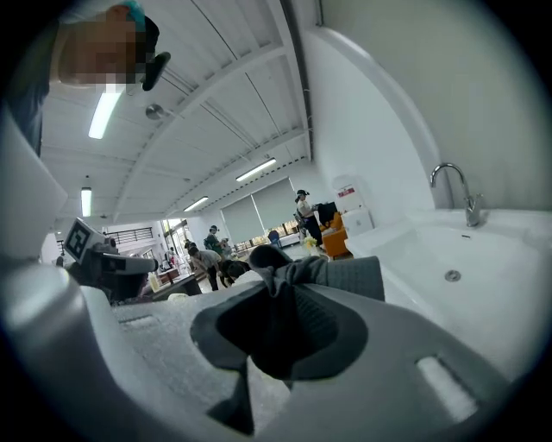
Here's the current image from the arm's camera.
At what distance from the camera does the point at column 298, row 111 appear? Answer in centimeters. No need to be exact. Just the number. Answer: 221
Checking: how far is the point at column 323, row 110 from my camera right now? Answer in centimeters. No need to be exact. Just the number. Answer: 150
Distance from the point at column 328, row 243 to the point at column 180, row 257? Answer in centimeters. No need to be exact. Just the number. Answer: 543
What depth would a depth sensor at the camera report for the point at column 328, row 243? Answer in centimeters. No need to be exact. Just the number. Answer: 223
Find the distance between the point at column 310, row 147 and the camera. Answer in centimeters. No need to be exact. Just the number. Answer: 377
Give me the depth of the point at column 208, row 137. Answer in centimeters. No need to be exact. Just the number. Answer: 204
